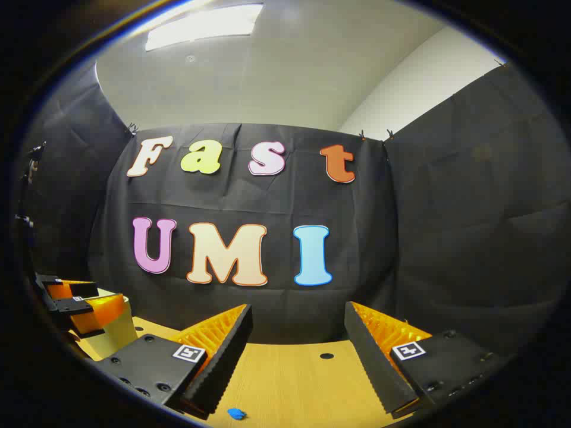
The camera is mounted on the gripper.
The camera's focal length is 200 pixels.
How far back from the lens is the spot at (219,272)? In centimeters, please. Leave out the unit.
73.5
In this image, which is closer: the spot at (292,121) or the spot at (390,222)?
spot at (390,222)
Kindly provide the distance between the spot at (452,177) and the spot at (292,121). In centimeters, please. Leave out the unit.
256.2
